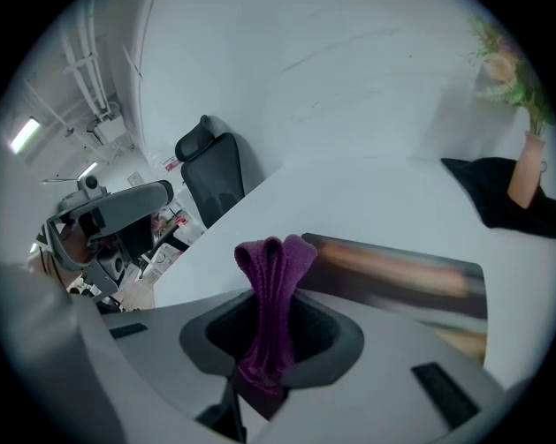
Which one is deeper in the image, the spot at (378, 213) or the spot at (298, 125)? Of the spot at (298, 125) and the spot at (378, 213), the camera is farther from the spot at (298, 125).
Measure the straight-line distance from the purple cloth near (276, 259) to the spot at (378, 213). As the crow flies, the purple cloth near (276, 259) to the spot at (378, 213) is 7.2 inches.
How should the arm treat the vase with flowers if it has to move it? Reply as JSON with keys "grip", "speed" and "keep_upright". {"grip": "gentle but secure, around the vase body", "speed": "slow", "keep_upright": true}
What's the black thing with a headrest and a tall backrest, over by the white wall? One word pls Chair
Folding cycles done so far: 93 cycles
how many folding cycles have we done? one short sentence We've done 93 folding cycles so far.
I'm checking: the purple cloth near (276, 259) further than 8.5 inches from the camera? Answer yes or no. no
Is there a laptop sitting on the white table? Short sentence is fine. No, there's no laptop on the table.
